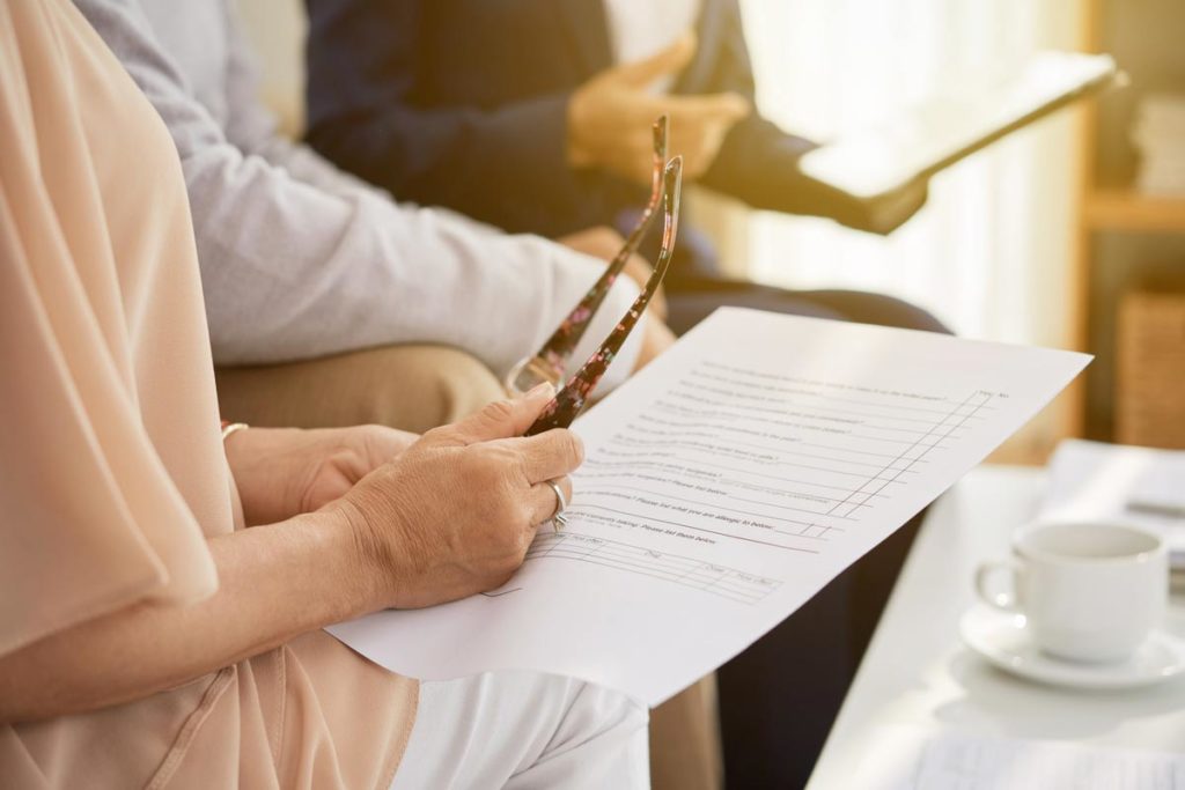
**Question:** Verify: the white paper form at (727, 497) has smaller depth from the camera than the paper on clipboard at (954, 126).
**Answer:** yes

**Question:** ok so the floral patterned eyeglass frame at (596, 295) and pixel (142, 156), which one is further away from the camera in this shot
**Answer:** the floral patterned eyeglass frame at (596, 295)

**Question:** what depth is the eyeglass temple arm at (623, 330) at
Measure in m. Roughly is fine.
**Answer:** 0.91 meters

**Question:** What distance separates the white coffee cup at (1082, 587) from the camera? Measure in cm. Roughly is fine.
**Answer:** 105 centimeters

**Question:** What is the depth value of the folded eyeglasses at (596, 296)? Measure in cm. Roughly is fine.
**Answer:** 104 centimeters

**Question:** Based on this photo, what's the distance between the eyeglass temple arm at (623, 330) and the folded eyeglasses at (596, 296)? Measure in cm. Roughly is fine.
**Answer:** 13 centimeters

